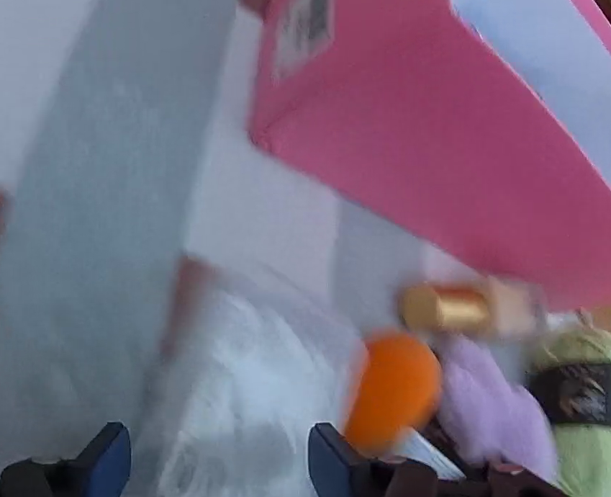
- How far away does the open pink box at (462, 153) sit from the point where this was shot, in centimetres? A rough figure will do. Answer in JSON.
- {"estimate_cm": 21}
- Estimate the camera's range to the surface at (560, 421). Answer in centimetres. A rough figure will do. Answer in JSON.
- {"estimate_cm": 29}
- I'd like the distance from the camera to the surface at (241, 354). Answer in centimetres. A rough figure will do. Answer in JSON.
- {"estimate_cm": 16}
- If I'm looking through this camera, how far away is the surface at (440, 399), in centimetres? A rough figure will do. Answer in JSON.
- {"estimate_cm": 24}
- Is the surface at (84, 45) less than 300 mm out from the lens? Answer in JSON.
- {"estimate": true}
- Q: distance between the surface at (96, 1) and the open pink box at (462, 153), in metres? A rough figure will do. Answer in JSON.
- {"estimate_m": 0.16}
